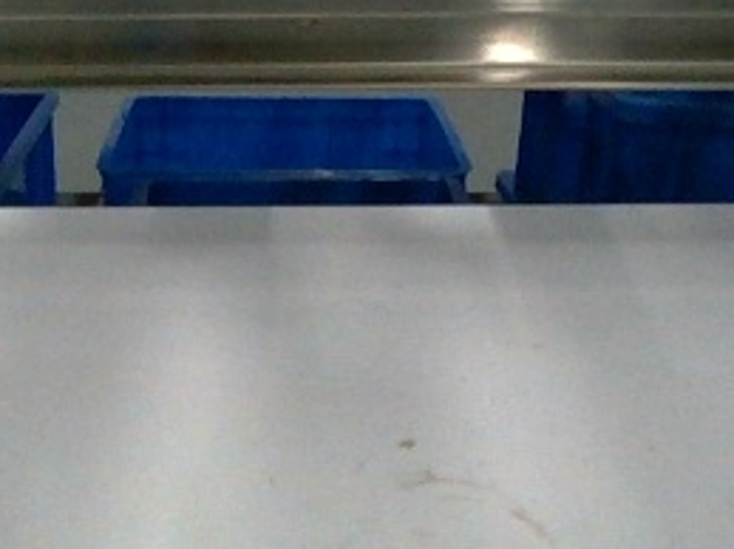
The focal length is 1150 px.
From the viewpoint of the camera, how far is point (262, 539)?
37.8 cm

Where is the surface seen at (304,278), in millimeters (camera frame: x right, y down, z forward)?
(-28, 1, 512)

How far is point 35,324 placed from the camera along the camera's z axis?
1.559 ft

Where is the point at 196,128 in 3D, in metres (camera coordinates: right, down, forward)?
(-0.226, -0.195, 1.506)

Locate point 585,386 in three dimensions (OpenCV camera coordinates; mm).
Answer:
(83, 43, 457)

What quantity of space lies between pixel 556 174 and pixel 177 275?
0.558 meters

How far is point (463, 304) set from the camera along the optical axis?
50.2 cm

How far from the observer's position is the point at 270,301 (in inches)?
19.50

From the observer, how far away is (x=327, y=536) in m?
0.381

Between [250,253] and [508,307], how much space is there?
0.119 metres

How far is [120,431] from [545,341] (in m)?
0.177

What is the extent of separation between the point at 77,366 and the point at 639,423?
216 mm

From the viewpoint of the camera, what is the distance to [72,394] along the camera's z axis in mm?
437

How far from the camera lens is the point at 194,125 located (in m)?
1.503

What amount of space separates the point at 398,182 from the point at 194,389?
823mm

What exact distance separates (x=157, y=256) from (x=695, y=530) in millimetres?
258

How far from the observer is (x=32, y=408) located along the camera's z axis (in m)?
0.428

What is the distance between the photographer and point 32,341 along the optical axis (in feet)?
1.526
